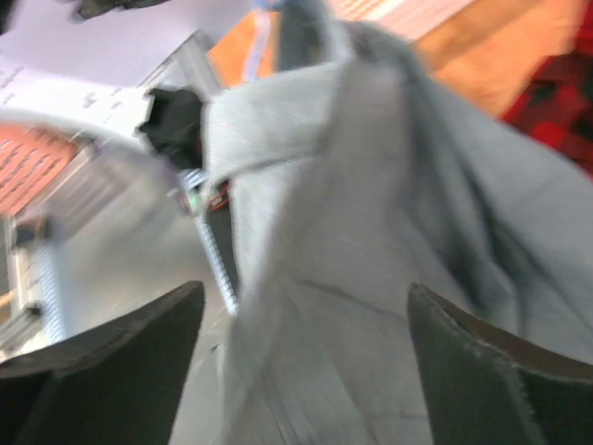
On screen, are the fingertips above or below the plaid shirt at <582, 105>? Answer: below
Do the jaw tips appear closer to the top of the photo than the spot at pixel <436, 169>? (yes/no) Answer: no
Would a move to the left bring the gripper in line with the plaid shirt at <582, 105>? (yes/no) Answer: no
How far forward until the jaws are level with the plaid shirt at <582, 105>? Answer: approximately 7.5 in
